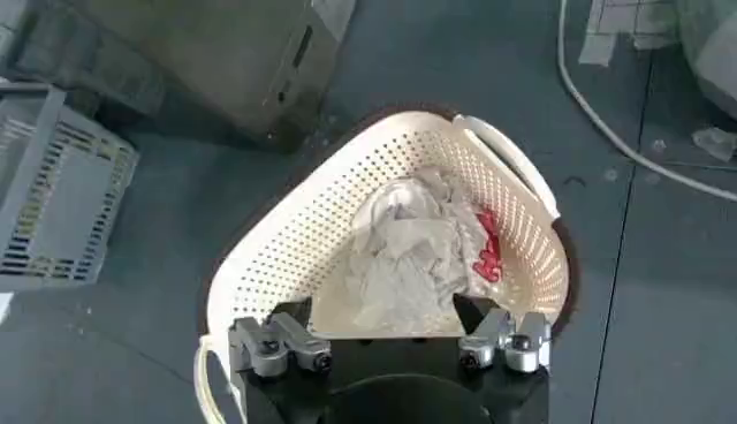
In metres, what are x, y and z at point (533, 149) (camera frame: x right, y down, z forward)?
(0.299, -0.123, 0.690)

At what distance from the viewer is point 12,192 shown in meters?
0.835

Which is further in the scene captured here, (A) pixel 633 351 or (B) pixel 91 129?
(B) pixel 91 129

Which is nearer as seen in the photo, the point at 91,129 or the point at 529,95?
the point at 529,95

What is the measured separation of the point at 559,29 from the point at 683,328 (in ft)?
1.831

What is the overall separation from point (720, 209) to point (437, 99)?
50.4 centimetres

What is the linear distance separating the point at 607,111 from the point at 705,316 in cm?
35.0

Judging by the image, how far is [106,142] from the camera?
1.032 metres

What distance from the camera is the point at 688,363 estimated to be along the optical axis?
0.524 meters

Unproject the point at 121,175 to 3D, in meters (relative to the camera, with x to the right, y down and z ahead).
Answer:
(-0.713, -0.118, 1.085)

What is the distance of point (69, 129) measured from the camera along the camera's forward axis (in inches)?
36.92

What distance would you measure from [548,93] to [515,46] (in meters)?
0.129

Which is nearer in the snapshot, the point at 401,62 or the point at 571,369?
the point at 571,369

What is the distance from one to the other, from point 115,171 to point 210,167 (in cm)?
29.0

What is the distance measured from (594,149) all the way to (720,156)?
0.542ft

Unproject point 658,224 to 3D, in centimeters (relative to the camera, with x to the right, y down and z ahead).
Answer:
(44.5, 1.1, 58.1)

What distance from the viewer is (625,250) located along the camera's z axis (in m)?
0.589

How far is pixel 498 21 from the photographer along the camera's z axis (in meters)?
0.781

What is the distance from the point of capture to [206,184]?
1.009 m

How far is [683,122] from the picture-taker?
603 millimetres

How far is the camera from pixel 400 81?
84.5cm
